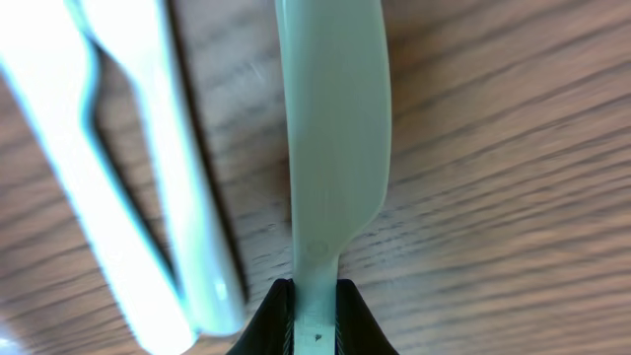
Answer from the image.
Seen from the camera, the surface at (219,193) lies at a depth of 10.5 centimetres.
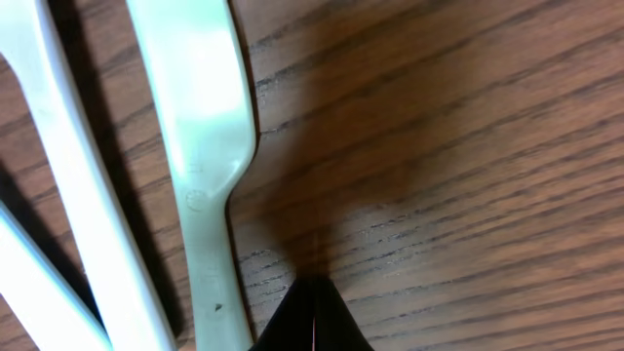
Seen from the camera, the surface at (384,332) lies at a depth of 10.2 centimetres.
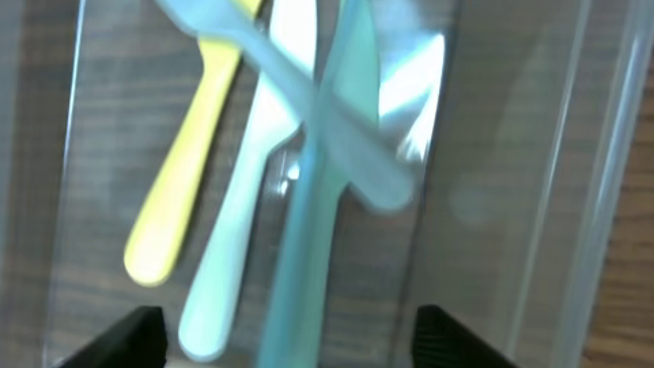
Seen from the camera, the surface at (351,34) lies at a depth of 18.2 centimetres.
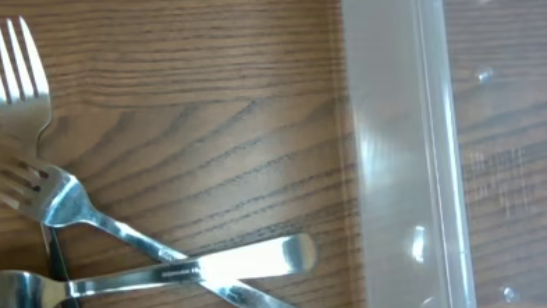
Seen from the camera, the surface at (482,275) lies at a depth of 24.7 centimetres.
